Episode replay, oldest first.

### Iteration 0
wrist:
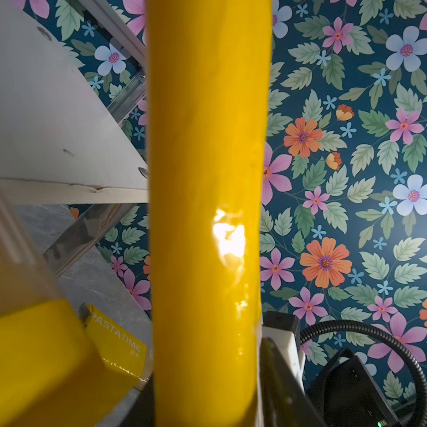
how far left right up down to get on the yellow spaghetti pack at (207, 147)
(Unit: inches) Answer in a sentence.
Translate 0.1 inches to the left and 3.1 inches up.


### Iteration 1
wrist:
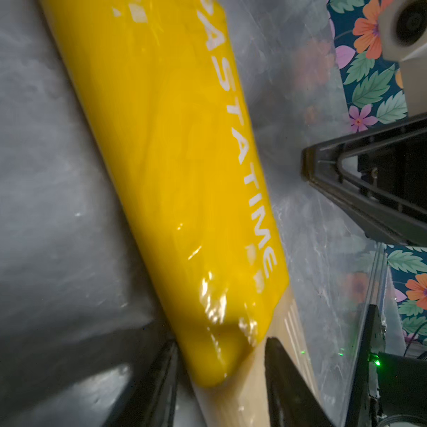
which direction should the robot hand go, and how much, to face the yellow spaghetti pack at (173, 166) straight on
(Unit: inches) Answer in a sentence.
Adjust 0.7 inches to the left and 2.5 inches up.


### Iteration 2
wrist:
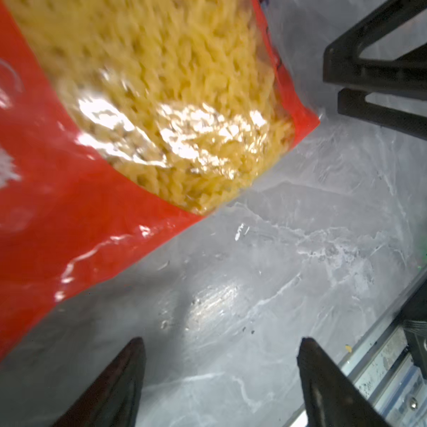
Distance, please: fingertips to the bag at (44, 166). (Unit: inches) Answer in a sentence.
I estimate 3.5 inches.


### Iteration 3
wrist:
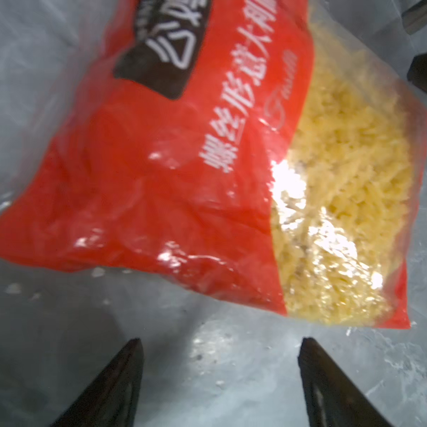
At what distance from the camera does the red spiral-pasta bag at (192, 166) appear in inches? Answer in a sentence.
It's roughly 3.2 inches from the lens.

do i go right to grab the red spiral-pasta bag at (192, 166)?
No.

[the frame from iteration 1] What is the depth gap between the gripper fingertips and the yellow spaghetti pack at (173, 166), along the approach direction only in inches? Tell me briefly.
0.9 inches forward.

